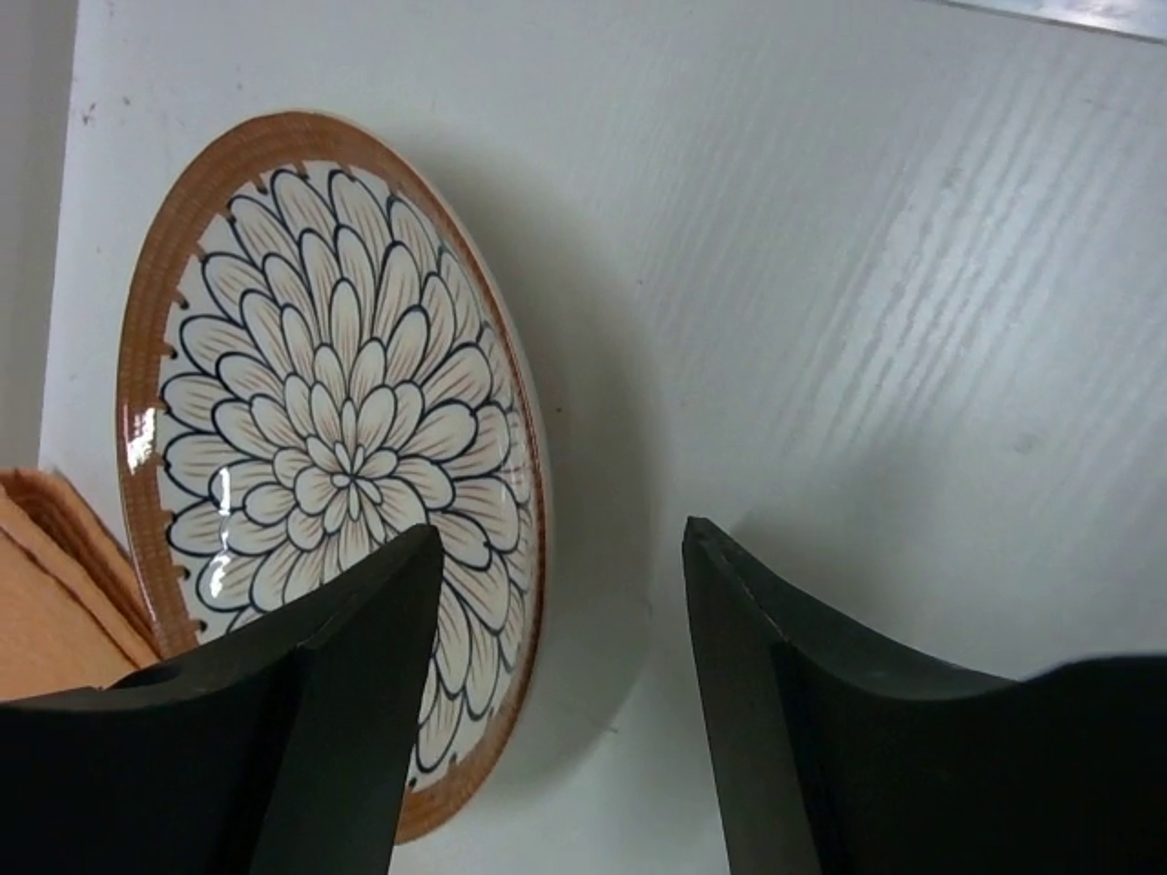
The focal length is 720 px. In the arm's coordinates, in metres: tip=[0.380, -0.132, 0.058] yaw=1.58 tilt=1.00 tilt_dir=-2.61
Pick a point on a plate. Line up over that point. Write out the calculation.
Plate: pixel (325, 396)
Where the gripper would land: (654, 513)
Offset right in the picture: about -0.118 m
Offset up in the picture: about 0.030 m
Picture right, in the arm's axes = (cos(yaw), sin(yaw)) = (cos(1.58), sin(1.58)) = (-0.009, 1.000)
Picture up, in the arm's axes = (-sin(yaw), cos(yaw)) = (-1.000, -0.009)
Move = offset right * picture right + offset up * picture up = -0.118 * (-0.009, 1.000) + 0.030 * (-1.000, -0.009) = (-0.029, -0.118) m
Goal = tip + move = (0.380, -0.132) + (-0.029, -0.118) = (0.351, -0.250) m
Distance to move = sqrt((-0.029)^2 + (-0.118)^2) = 0.122 m
Lined up before the move (within 0.02 m)? 0.122 >= 0.02, so no
